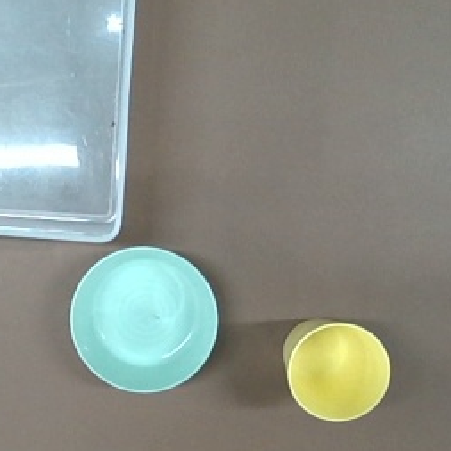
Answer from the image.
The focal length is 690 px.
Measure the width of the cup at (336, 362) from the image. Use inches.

about 3.0 in

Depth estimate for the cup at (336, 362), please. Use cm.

about 56.2 cm

